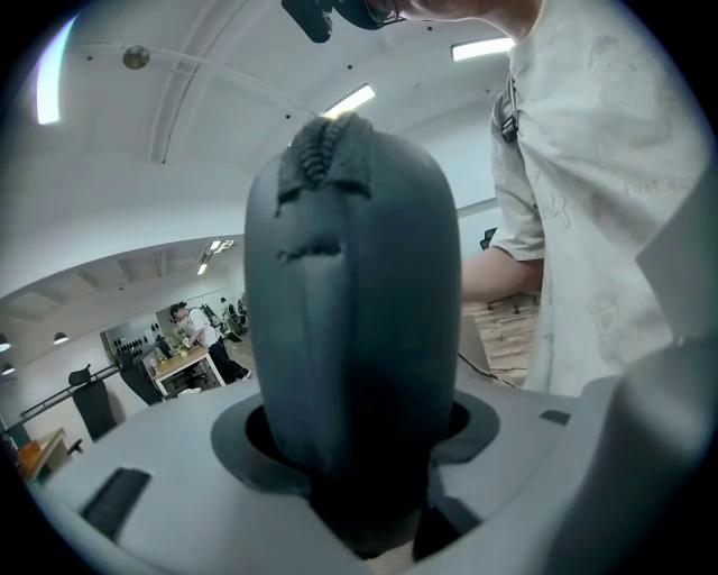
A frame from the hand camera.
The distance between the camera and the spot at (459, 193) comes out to 7.9 ft.
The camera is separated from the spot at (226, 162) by 6.5 ft.
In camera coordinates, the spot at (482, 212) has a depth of 7.7 ft.
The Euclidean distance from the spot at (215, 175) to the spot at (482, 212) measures 14.3 ft.
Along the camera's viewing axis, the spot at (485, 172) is 6.8 ft out.
